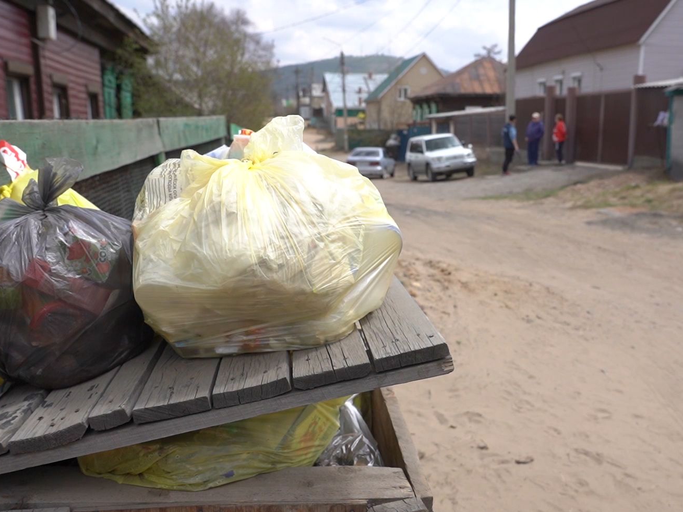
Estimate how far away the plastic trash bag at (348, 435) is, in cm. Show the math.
Endpoints: (352, 396), (352, 465)
Real span ≈ 24.3 cm
Span in the image = 465 - 396 = 69 px
Focal length ≈ 690 px
Distance = focal length × real span / span in the image = 690 × 24.3 / 69 = 243.0 cm
